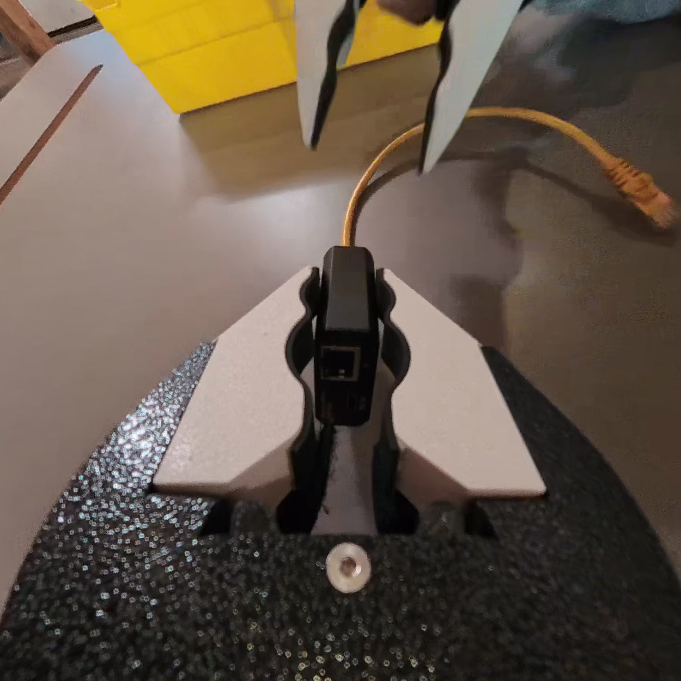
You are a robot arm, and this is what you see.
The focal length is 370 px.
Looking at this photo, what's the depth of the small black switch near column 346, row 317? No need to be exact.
12cm.
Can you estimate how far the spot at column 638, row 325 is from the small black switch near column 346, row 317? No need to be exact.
13cm.
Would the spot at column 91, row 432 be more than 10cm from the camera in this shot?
Yes.
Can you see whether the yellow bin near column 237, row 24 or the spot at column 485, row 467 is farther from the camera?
The yellow bin near column 237, row 24.
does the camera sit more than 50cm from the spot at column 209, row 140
No.
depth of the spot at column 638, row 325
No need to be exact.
15cm.
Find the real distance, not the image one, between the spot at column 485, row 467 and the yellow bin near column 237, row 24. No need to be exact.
36cm.
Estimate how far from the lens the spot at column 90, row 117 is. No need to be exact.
41cm.
